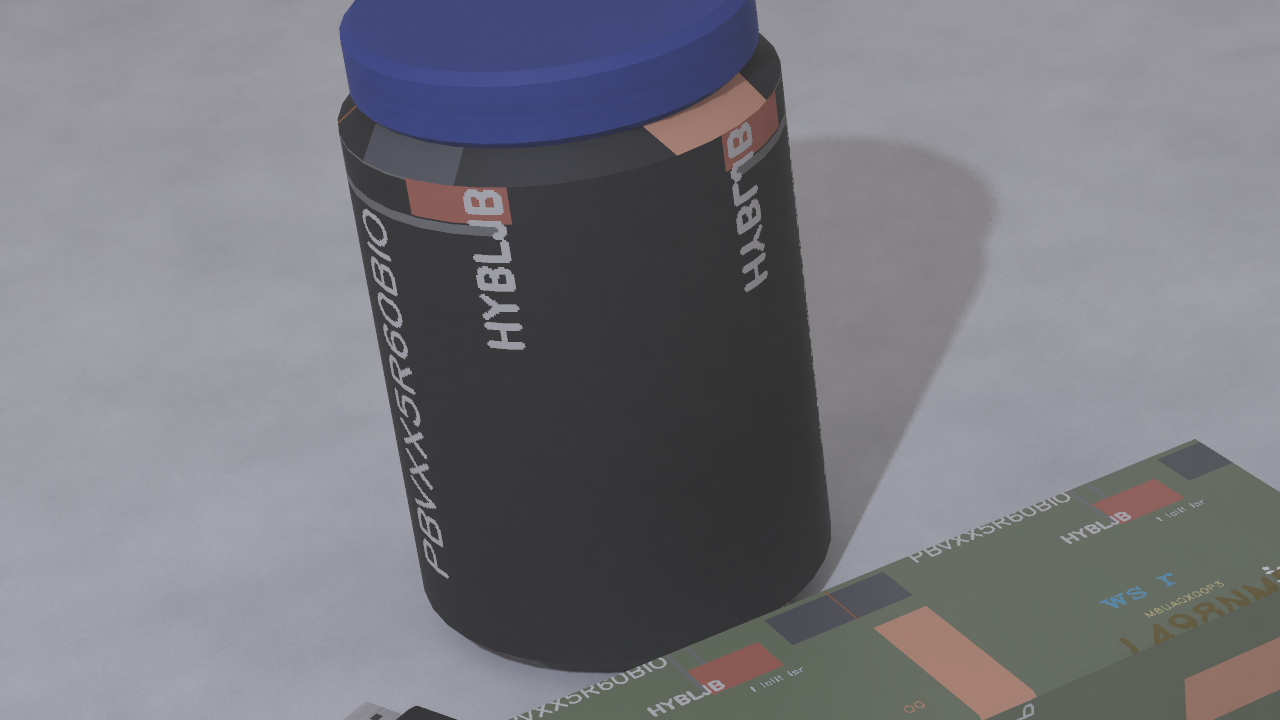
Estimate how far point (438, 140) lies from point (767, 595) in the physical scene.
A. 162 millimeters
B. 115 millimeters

B.

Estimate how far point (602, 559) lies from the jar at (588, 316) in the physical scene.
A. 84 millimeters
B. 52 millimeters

B.

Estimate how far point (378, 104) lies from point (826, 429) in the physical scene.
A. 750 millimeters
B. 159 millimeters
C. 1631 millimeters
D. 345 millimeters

B.

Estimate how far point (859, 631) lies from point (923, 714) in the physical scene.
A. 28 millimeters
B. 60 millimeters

A.

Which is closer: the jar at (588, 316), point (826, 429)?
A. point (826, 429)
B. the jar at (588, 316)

B.

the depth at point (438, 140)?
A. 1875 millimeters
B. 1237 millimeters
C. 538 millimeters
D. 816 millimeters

C.

